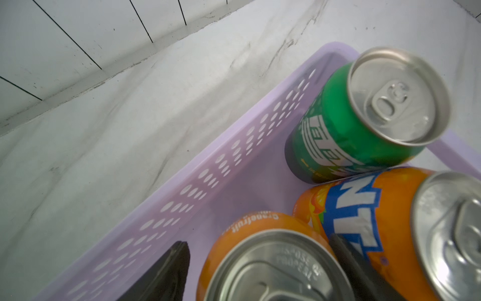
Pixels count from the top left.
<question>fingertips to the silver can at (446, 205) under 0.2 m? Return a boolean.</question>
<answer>true</answer>
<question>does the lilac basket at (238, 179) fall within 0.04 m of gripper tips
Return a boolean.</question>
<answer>false</answer>
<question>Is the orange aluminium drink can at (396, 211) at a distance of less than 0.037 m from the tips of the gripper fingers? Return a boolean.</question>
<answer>false</answer>
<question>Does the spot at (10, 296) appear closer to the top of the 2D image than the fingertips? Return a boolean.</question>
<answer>false</answer>
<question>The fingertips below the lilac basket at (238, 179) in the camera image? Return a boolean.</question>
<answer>true</answer>
